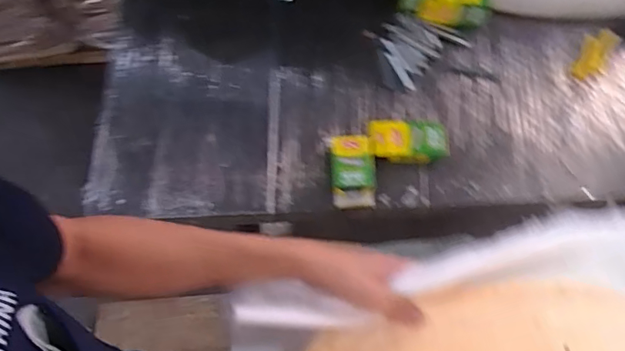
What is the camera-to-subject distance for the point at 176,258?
0.489 m

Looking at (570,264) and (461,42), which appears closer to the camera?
(570,264)

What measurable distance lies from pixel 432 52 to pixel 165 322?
1.098 meters

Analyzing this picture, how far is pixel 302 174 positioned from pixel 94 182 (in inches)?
17.41

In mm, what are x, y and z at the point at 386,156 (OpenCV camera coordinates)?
(149, -38, 983)

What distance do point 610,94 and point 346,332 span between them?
2.926 ft

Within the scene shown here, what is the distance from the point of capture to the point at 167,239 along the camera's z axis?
490 millimetres

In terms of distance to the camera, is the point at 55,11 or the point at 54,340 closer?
the point at 54,340

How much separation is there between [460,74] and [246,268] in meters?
0.770

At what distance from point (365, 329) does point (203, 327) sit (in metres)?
1.113

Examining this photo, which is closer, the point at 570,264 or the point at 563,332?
the point at 563,332

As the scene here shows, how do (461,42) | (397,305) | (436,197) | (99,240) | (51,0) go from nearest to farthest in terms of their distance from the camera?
(99,240)
(397,305)
(436,197)
(461,42)
(51,0)

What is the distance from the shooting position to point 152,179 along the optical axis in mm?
1047

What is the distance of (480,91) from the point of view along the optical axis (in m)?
1.073

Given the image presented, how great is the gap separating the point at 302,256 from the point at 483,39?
84.0 cm

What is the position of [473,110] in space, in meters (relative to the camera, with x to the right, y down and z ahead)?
(0.349, -0.141, 1.061)

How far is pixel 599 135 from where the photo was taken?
1.028 meters

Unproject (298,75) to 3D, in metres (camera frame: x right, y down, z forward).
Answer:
(-0.036, -0.252, 1.240)

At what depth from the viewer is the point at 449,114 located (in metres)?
1.070

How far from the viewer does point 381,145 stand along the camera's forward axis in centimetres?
98.6

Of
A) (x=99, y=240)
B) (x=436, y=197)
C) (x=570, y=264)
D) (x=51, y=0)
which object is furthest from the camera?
(x=51, y=0)

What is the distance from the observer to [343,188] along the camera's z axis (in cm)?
96.2

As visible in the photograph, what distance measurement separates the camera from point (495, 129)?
1.012m
